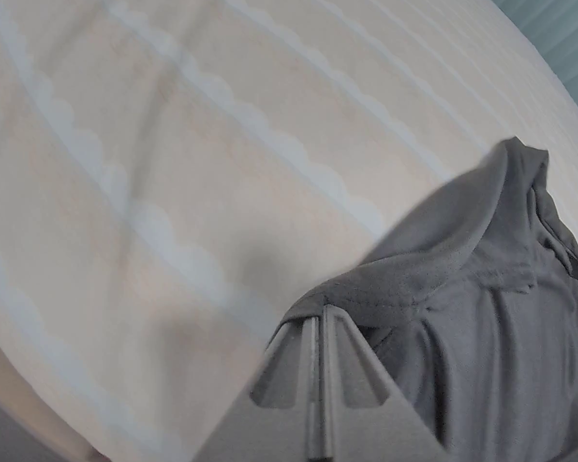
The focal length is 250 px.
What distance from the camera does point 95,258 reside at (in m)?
0.096

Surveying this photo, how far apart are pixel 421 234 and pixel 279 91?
4.84 inches

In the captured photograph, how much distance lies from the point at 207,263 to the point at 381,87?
0.173 metres

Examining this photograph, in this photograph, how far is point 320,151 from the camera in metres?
0.138

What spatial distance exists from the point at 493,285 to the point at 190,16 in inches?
11.33

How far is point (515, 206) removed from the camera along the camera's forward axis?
15.7cm

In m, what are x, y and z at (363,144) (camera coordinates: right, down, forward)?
(0.048, -0.054, 0.148)

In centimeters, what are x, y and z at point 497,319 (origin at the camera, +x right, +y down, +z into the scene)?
(14.6, 7.2, 14.4)

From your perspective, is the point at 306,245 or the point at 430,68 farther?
the point at 430,68

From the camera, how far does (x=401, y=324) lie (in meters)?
0.119

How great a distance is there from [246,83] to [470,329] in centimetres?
20.9

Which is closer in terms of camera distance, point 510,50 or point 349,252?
point 349,252

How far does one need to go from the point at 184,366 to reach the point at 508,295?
0.211 metres

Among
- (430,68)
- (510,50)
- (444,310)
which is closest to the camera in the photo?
(444,310)

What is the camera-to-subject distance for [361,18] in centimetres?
18.0

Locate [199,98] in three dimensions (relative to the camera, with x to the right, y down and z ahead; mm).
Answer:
(-51, -71, 122)

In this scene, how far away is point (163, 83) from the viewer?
117 mm

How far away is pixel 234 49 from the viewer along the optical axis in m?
0.134

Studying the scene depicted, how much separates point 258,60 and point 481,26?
53.2cm

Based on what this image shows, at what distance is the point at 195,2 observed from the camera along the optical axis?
0.131 meters

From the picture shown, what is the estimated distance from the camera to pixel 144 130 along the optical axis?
11.1cm

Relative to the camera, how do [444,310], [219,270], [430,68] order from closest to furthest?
[219,270] → [444,310] → [430,68]

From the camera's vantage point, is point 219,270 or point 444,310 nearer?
point 219,270
